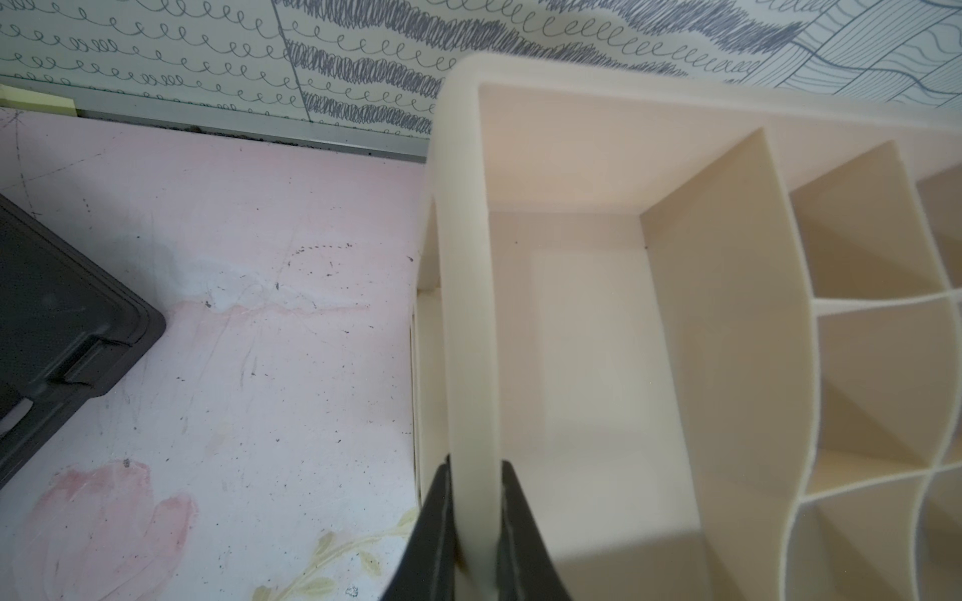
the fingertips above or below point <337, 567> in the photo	Above.
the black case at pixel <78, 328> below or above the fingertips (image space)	Above.
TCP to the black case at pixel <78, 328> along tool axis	13 cm.
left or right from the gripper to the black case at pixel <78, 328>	Left.
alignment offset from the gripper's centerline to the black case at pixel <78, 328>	Left by 26 cm and down by 3 cm.
